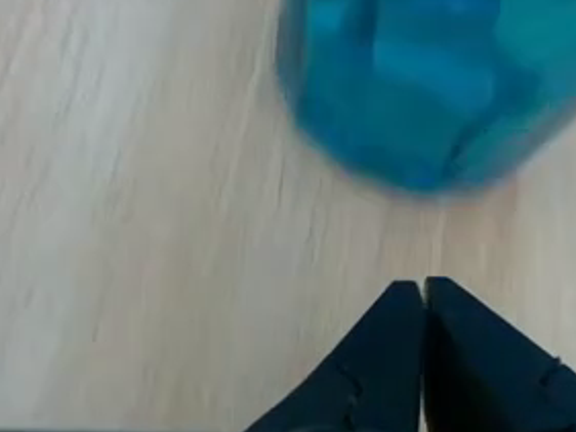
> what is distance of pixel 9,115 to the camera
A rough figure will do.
297 millimetres
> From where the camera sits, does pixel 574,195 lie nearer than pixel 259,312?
No
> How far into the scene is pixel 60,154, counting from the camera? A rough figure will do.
293 millimetres
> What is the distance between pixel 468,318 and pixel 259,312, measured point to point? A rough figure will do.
197 millimetres
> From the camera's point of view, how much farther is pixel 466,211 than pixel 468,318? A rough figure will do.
237 millimetres
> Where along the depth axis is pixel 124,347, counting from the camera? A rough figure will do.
261 millimetres
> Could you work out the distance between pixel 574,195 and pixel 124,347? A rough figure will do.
237 millimetres
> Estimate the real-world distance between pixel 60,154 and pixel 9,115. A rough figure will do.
29 millimetres
